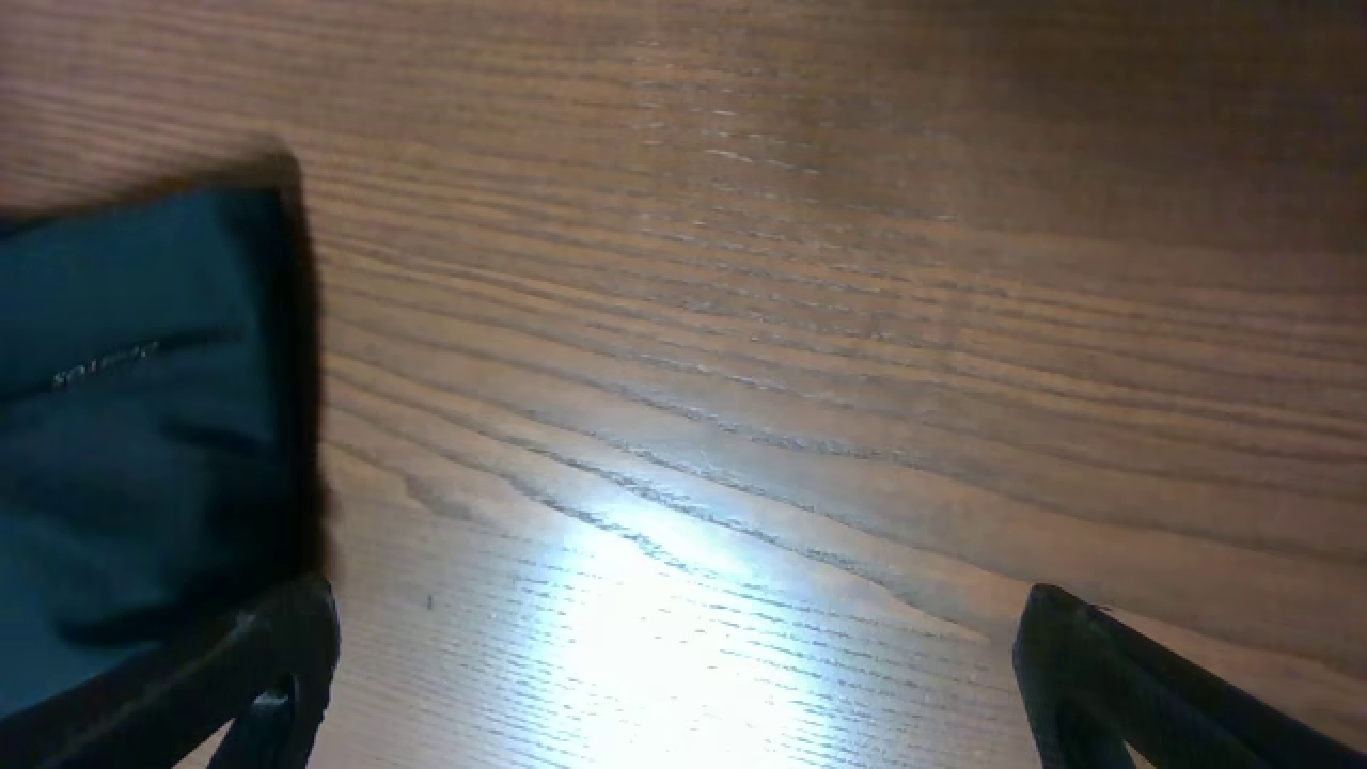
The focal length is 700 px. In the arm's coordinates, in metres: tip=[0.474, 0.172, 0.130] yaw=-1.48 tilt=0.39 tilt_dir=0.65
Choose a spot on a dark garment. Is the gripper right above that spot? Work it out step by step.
Dark garment: at (159, 494)
Spot straight below the gripper: (767, 446)
Error right in the image ≈ -0.224 m
Error up in the image ≈ -0.025 m
Image right, in the arm's axes = (cos(yaw), sin(yaw)) = (cos(-1.48), sin(-1.48)) = (0.091, -0.996)
Image up, in the arm's axes = (-sin(yaw), cos(yaw)) = (0.996, 0.091)
Move = error right · image right + error up · image up = -0.224 · (0.091, -0.996) + (-0.025) · (0.996, 0.091) = (-0.045, 0.221) m
Target = tip + move = (0.474, 0.172) + (-0.045, 0.221) = (0.429, 0.393) m
Distance to move = √((-0.045)² + 0.221²) = 0.226 m
Lined up (within 0.02 m)? 0.226 ≥ 0.02, so no
